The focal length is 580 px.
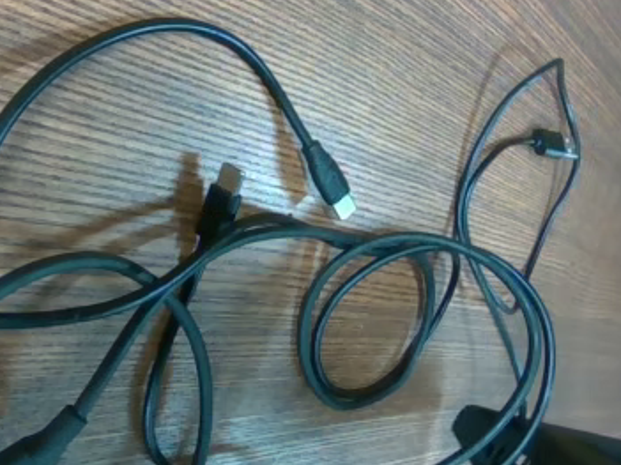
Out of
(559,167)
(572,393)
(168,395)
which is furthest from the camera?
(572,393)

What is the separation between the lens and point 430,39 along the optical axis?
0.232 m

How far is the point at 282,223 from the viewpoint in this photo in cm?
19.5

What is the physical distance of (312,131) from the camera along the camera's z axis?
7.76 inches

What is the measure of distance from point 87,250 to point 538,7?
0.244 meters

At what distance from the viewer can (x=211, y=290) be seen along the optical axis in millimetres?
180

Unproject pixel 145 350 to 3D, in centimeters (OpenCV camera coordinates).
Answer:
(-4.9, 3.6, 16.7)

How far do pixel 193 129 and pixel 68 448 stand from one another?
0.098 m

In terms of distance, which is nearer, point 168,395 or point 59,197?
point 59,197

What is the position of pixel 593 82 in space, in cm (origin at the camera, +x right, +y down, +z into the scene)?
(16.4, -8.7, 35.1)

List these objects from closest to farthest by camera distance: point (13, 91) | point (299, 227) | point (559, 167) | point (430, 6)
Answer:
point (13, 91)
point (299, 227)
point (430, 6)
point (559, 167)

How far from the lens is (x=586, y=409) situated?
0.500 metres

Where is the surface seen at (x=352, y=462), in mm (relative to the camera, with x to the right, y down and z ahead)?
(19, 106, 262)

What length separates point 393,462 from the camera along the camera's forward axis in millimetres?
288

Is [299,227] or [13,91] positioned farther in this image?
[299,227]

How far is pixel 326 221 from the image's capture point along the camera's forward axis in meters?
0.212

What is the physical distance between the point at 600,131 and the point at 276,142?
270mm

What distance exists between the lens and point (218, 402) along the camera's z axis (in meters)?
0.193

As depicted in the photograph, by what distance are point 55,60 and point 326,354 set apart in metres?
0.149

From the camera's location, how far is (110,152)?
147mm

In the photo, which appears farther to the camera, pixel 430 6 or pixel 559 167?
pixel 559 167

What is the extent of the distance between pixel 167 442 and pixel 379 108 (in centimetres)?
14.1

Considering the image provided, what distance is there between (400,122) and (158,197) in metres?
0.110
